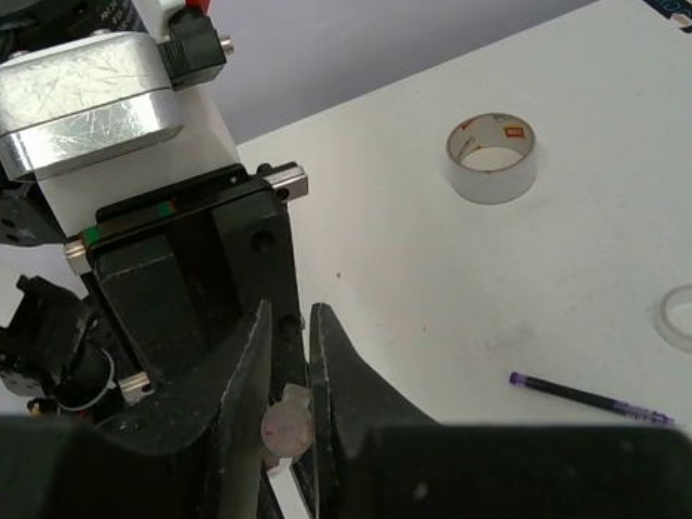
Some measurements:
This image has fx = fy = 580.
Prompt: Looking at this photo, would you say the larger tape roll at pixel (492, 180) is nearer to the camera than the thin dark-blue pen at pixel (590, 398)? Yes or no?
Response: No

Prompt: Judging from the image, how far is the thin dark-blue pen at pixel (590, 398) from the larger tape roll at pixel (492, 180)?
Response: About 214 millimeters

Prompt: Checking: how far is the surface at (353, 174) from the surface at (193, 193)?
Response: About 464 millimeters

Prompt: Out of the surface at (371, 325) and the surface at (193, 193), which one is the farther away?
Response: The surface at (371, 325)

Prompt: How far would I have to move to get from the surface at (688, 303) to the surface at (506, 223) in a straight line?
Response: About 160 millimeters

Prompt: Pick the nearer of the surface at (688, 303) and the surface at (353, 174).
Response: The surface at (688, 303)

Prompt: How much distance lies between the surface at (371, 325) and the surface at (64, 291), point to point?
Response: About 266 millimeters

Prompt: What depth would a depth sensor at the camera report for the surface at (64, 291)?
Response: About 480 millimeters

